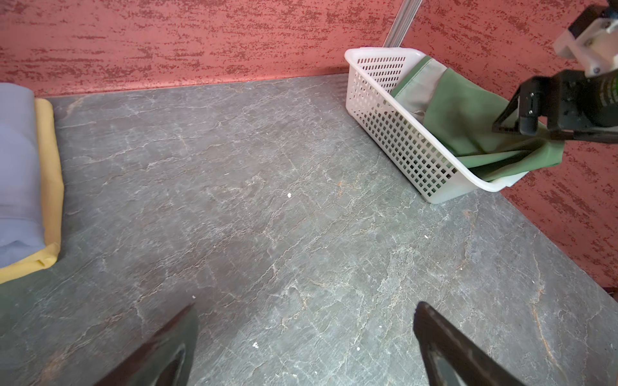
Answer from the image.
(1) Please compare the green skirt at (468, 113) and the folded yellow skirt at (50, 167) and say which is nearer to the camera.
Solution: folded yellow skirt
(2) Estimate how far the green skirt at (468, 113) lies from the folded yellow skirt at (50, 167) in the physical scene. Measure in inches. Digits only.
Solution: 25.8
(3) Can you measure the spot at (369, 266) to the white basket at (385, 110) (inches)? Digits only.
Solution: 10.1
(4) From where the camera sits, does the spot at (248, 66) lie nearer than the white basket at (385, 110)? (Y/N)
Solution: N
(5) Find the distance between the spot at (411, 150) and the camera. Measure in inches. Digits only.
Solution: 14.9
